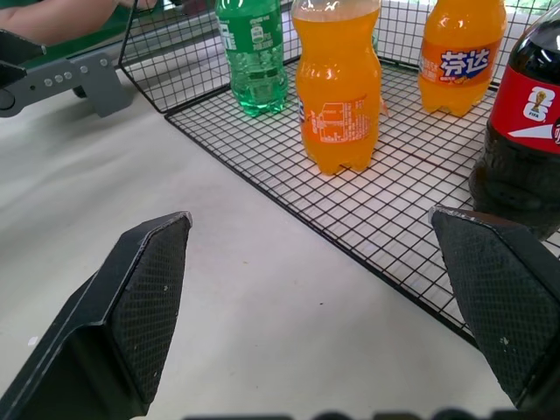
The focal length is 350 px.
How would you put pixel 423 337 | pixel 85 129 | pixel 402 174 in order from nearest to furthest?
pixel 423 337 → pixel 402 174 → pixel 85 129

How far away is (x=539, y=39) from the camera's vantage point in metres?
0.159

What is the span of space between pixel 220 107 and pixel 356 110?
0.221 m

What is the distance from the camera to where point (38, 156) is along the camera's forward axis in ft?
1.273

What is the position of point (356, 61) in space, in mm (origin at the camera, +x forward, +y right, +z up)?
(219, 52, 93)

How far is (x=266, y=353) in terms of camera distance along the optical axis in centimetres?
18.0

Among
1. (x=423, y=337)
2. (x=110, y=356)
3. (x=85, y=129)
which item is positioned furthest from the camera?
(x=85, y=129)

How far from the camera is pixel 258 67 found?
1.097 ft

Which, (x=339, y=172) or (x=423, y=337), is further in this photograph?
(x=339, y=172)

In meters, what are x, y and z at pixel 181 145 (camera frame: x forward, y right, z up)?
(0.361, -0.099, 0.065)

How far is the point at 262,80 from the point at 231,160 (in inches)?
3.56

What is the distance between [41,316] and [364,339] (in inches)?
8.06

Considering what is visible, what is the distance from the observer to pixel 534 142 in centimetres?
16.9

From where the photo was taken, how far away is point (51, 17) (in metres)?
0.434

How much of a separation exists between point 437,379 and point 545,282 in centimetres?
12.0

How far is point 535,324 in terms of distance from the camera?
0.063 m

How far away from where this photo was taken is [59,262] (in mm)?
258

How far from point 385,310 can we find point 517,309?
12.7cm

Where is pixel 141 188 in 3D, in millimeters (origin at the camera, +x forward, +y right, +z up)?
(314, -123, 17)

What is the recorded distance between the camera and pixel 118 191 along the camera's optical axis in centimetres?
31.7

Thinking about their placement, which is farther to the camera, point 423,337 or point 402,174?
point 402,174

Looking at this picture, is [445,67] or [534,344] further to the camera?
[445,67]

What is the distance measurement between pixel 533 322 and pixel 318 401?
0.399ft
